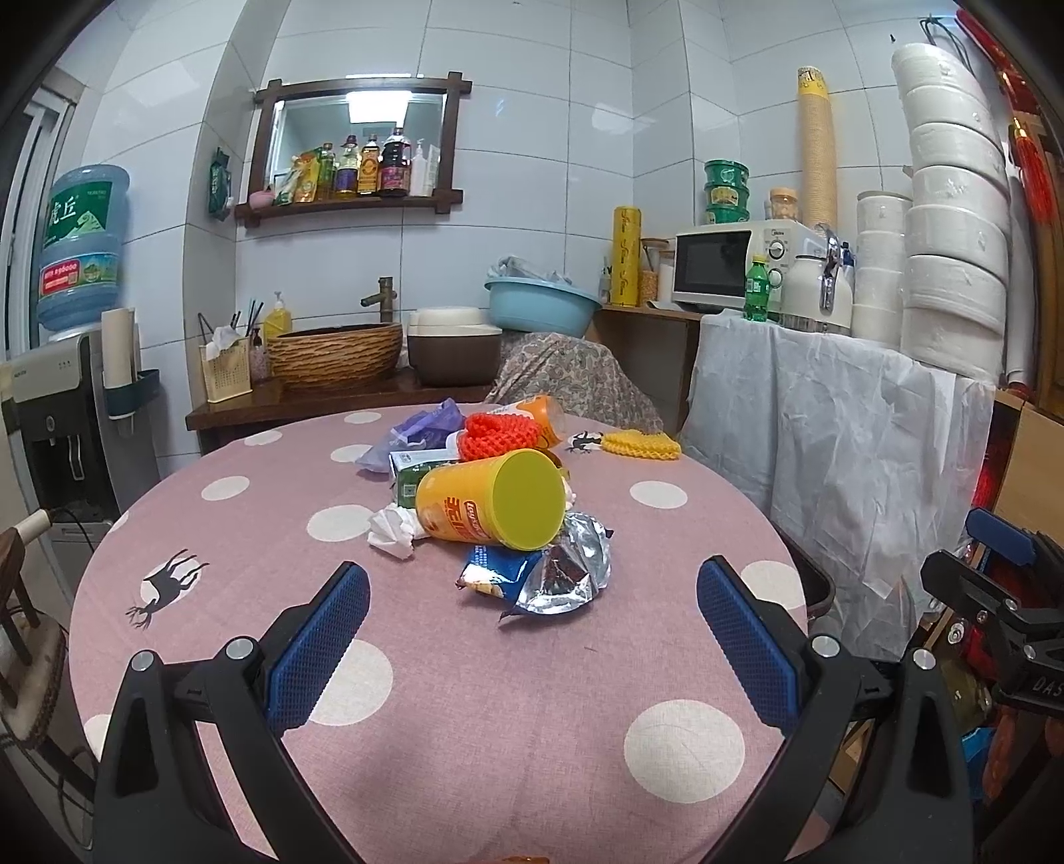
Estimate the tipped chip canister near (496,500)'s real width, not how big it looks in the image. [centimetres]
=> roughly 5.8 centimetres
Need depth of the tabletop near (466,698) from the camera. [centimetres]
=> The tabletop near (466,698) sits about 19.8 centimetres away.
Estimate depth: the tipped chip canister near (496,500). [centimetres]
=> The depth is 25.7 centimetres.
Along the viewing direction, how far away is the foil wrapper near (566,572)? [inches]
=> Its depth is about 10.2 inches.
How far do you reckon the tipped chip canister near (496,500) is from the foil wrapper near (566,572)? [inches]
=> Close to 2.6 inches.
